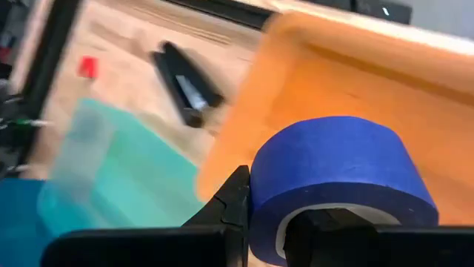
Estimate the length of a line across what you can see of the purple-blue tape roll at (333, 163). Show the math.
Physical size ≈ 4.9 cm
Edges: (253, 204), (411, 162)
Apparent size = √((411 - 253)² + (204 - 162)²) = 163 px
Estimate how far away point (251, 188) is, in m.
0.08
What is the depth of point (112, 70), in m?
0.41
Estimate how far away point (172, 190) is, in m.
0.33
